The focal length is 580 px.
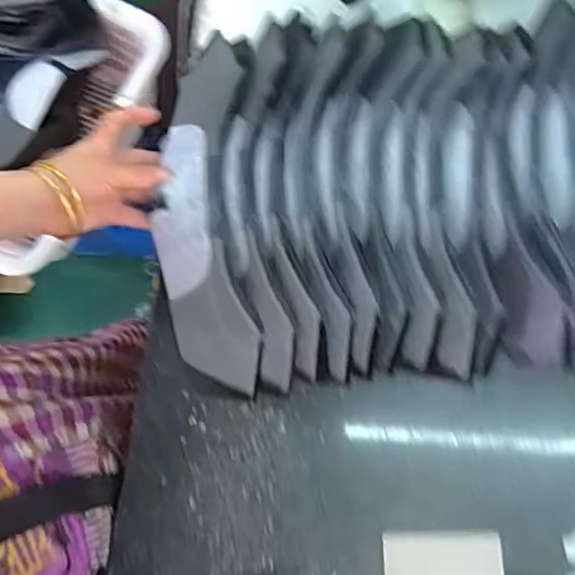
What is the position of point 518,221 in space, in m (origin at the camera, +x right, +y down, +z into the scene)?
(0.183, -0.053, 0.453)

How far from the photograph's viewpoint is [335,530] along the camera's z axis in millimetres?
476

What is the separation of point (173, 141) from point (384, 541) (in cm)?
37.1

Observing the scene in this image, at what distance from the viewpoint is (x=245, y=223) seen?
45.5cm

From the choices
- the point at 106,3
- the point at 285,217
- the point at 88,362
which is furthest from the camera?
the point at 106,3

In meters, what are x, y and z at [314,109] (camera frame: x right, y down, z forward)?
(0.022, -0.148, 0.469)

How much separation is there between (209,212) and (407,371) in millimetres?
210

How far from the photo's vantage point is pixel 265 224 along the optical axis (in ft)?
1.490

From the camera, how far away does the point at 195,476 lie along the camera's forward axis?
0.479 m

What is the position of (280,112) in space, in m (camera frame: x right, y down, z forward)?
(-0.006, -0.145, 0.467)

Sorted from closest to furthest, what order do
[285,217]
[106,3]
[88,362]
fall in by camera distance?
[285,217] → [88,362] → [106,3]

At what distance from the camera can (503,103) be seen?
18.68 inches

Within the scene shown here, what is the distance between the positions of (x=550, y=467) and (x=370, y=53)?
0.377 meters

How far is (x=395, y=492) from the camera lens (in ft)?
1.575

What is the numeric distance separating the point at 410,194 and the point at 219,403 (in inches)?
9.22

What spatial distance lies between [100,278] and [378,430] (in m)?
0.909

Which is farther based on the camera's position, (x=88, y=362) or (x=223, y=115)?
(x=88, y=362)

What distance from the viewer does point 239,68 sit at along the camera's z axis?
1.604ft

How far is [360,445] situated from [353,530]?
2.61 inches

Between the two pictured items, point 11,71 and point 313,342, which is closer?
point 313,342

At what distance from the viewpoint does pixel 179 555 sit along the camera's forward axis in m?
0.469

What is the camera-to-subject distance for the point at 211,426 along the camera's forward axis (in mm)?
486
